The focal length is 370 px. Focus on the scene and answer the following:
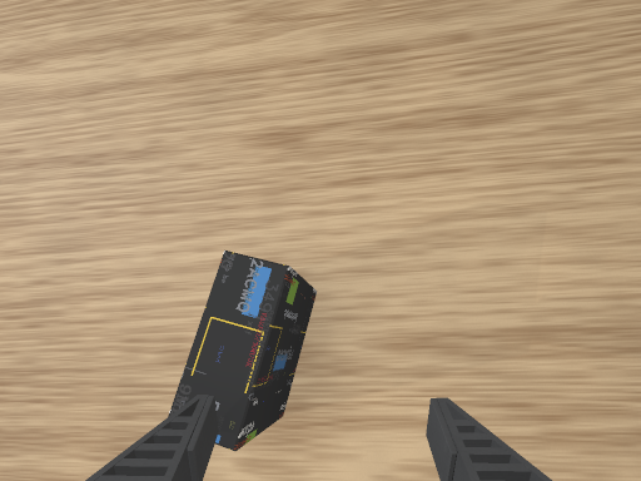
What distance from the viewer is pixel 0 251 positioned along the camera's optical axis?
0.833ft

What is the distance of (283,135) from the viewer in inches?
9.69

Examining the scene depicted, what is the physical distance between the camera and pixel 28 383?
224 mm

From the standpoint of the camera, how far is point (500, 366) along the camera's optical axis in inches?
7.46

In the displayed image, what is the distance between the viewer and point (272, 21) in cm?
27.4

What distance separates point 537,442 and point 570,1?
26.8cm

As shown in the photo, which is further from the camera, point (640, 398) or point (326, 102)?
point (326, 102)

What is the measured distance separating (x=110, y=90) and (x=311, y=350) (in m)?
0.24

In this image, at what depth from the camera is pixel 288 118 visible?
0.25m

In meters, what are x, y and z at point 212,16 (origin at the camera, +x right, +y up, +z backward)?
(-0.083, 0.172, -0.285)

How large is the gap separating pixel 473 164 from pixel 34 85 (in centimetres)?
33.5

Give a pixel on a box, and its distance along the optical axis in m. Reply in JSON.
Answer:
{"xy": [248, 346], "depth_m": 0.140}

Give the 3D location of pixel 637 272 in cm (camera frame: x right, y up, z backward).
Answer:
(16.5, -1.7, -19.2)

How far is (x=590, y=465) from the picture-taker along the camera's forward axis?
0.566 feet

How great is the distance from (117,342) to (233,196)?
0.11m

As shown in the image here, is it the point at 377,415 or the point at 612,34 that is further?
the point at 612,34

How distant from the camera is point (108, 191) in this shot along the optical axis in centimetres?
25.4

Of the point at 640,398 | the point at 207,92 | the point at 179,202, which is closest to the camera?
the point at 640,398
